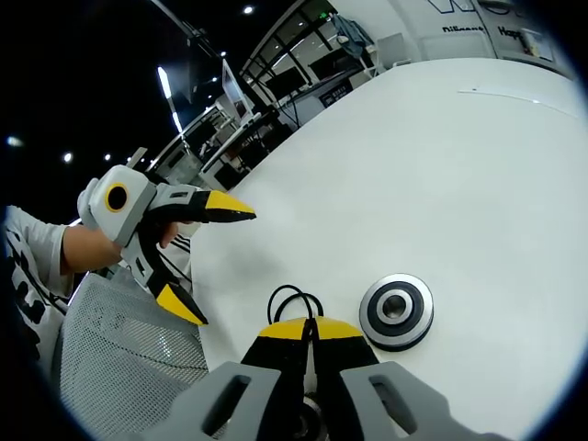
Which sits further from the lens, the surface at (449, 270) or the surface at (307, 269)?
The surface at (307, 269) is farther.
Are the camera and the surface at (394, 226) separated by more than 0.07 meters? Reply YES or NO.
YES
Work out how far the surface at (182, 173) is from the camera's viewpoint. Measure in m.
Roughly 3.92 meters from the viewpoint.
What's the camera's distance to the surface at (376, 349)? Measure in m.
Close to 0.09 meters.
